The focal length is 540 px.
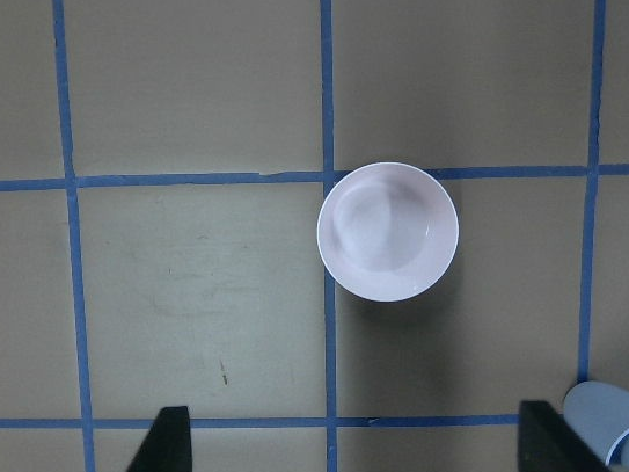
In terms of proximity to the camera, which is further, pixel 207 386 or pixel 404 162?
pixel 207 386

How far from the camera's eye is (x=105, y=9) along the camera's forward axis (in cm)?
47.3

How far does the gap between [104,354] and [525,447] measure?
0.461 metres

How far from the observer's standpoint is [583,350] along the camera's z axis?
0.514 m

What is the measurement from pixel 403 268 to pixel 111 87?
31.4 centimetres

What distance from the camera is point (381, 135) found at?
0.487 metres

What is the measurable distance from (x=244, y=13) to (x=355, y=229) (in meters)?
0.217

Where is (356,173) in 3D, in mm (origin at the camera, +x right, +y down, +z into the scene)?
(35, -53, 456)

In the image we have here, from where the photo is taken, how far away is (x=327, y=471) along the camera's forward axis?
535 mm

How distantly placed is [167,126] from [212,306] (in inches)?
6.81

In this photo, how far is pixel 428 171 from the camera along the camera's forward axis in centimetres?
49.1

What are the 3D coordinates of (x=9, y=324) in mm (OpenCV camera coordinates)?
(-294, 85, 517)

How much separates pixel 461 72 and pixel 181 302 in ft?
1.095

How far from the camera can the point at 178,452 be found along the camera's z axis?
134mm

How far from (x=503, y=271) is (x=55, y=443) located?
467mm

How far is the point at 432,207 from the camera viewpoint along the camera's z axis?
47.5cm

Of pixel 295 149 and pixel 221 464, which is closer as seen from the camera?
pixel 295 149

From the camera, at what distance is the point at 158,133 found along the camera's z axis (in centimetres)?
48.9

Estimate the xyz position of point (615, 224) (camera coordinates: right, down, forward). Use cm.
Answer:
(27.6, -1.1, 49.6)

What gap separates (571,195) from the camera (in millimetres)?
492

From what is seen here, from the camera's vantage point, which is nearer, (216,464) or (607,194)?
(607,194)
